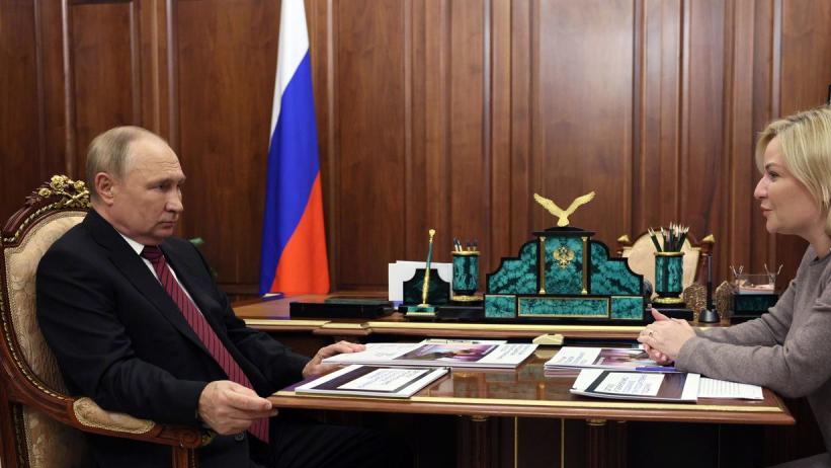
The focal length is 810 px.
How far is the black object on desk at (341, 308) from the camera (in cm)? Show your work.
Edges: (289, 308), (394, 308)
Real size parallel to the image plane: about 36.2 cm
Size in pixels = 394 - 289 = 105 px
Distance from the camera = focal length * real size / size in pixels = 810 * 36.2 / 105 = 279.3 cm
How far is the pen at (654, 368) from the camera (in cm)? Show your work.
Edges: (635, 368), (677, 369)
Real size parallel to the image plane: about 9.7 cm
Size in pixels = sqrt((677 - 635)^2 + (369 - 368)^2) = 42 px
Distance from the camera = focal length * real size / size in pixels = 810 * 9.7 / 42 = 187.1 cm
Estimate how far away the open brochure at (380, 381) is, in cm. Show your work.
Edges: (294, 392), (448, 369)
Real size parallel to the image plane: about 32.5 cm
Size in pixels = sqrt((448 - 294)^2 + (392 - 369)^2) = 156 px
Distance from the camera = focal length * real size / size in pixels = 810 * 32.5 / 156 = 168.8 cm
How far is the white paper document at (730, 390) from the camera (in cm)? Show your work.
Edges: (698, 387), (764, 394)
Real size parallel to the image plane: about 13.4 cm
Size in pixels = sqrt((764 - 698)^2 + (394 - 387)^2) = 66 px
Distance from the camera = focal length * real size / size in pixels = 810 * 13.4 / 66 = 164.5 cm
